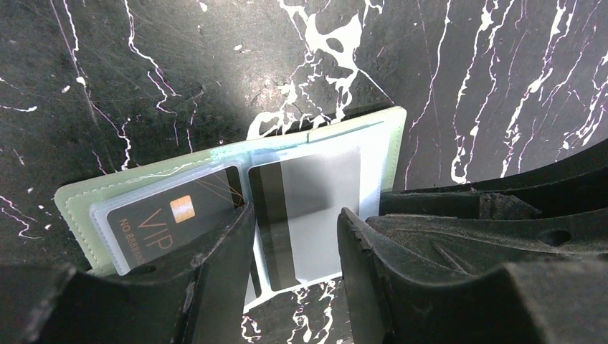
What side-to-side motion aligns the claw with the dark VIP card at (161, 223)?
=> left 5.5 cm
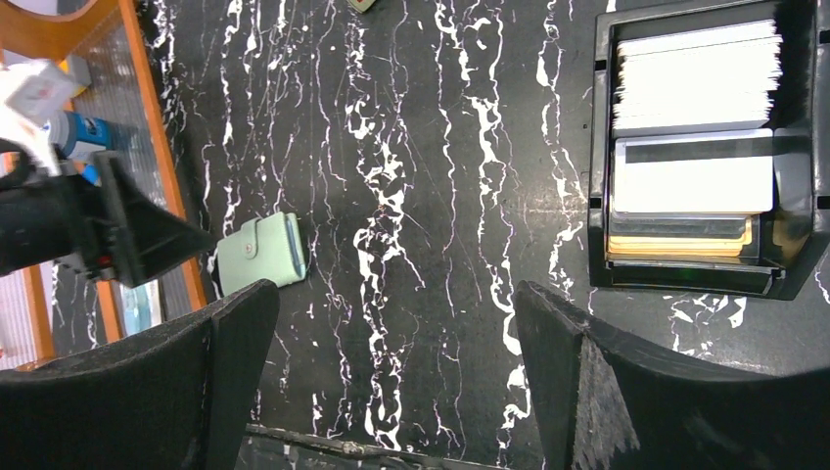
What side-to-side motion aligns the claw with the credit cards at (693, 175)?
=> right 19.8 cm
